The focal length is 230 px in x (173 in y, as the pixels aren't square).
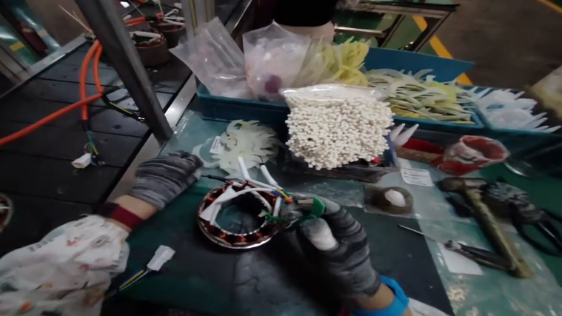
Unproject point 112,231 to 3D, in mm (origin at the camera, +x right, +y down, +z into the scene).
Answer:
(-209, 122, 254)

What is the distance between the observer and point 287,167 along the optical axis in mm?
453

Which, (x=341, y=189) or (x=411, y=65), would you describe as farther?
(x=411, y=65)

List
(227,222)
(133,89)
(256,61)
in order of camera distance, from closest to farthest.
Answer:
(133,89) < (227,222) < (256,61)

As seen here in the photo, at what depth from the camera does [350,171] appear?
455 mm

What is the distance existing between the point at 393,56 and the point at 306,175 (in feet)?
1.317

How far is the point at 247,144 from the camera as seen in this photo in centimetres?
46.0

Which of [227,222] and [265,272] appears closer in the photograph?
[265,272]

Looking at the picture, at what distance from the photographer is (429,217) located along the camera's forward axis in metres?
0.465

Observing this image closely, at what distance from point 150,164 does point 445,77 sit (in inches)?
26.30

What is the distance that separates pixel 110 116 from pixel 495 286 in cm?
80.6

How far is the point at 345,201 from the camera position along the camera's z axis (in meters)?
0.447

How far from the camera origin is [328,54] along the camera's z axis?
0.433 metres

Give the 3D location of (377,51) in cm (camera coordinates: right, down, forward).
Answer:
(20.2, -30.9, 55.3)

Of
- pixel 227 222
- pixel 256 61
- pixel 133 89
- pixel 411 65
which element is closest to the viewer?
pixel 133 89

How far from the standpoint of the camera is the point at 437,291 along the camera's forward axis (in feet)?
1.254

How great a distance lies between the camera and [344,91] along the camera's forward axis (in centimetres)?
39.4

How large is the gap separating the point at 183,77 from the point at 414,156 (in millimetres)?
611

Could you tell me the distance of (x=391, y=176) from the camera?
0.499m

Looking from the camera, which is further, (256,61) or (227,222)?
(256,61)

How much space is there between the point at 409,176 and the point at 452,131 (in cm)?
15.0

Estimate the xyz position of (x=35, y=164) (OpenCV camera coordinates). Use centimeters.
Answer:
(-48.2, 1.7, 38.0)

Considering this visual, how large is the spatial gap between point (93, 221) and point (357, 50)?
1.789ft
